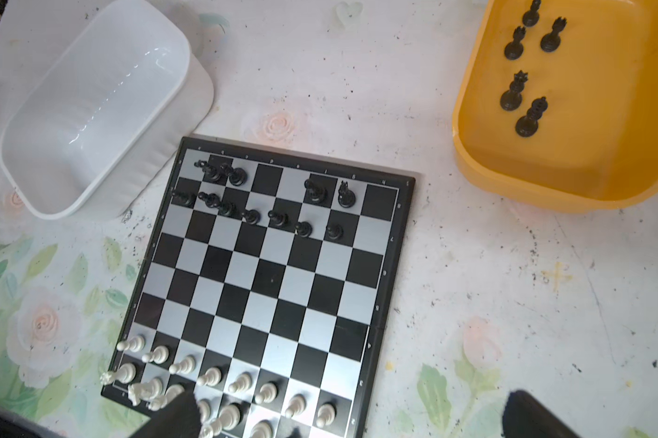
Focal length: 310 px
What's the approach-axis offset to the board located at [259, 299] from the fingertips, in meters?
0.196 m forward.

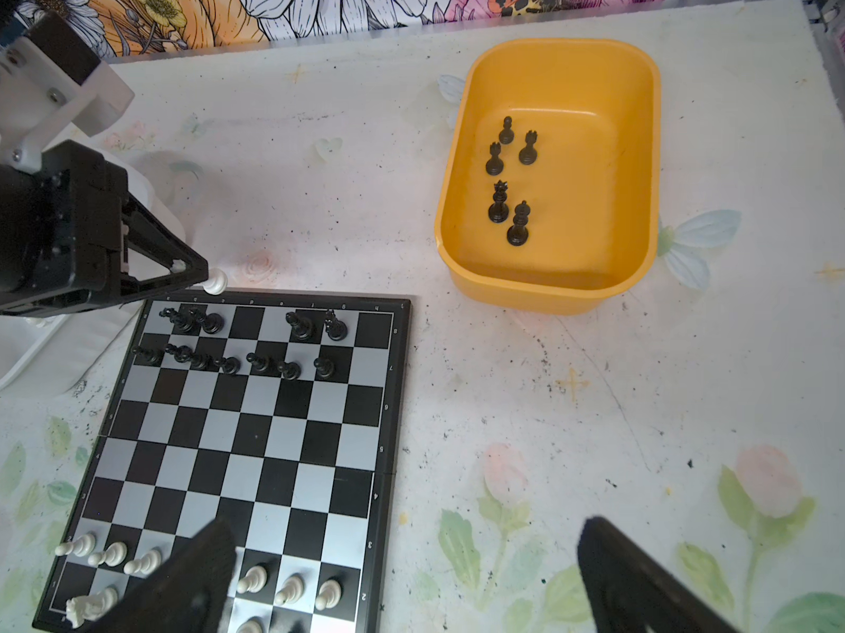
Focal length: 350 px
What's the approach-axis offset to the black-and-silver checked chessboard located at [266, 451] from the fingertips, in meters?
0.167 m forward.

